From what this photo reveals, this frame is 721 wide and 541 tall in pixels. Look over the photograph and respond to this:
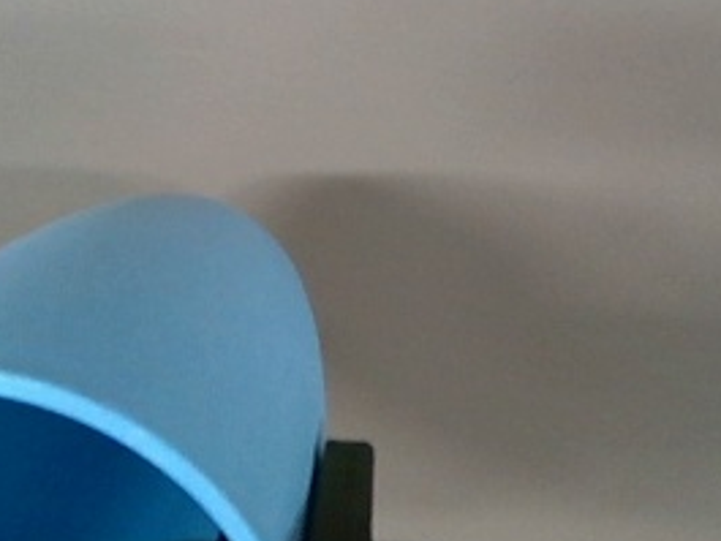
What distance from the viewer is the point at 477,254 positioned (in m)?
0.26

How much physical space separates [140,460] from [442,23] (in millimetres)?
114

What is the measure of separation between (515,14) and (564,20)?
0.01 meters

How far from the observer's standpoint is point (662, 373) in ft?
0.85

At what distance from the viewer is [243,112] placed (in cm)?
25.0

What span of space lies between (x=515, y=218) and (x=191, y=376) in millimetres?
138

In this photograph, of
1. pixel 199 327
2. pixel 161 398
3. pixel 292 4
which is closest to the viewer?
pixel 161 398

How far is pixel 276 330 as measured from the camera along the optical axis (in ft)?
0.53

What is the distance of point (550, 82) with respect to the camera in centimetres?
23.7

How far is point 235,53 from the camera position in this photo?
245 millimetres

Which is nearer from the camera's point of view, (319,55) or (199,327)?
(199,327)

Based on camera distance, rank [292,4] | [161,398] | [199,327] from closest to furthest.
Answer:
[161,398], [199,327], [292,4]

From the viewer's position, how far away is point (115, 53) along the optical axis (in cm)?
24.9

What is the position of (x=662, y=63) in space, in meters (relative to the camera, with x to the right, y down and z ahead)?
(0.068, -0.047, 0.232)

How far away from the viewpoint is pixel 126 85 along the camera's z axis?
252 millimetres

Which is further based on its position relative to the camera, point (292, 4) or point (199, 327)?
point (292, 4)

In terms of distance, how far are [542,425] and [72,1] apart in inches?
6.09

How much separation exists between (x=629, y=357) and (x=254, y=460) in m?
0.15

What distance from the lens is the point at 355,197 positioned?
0.833 ft

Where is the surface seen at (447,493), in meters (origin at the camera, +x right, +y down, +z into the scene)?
(0.022, 0.056, 0.279)

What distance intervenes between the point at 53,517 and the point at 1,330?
7.5 cm

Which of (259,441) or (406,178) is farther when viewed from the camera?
(406,178)

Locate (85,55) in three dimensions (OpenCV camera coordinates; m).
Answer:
(-0.066, -0.052, 0.251)
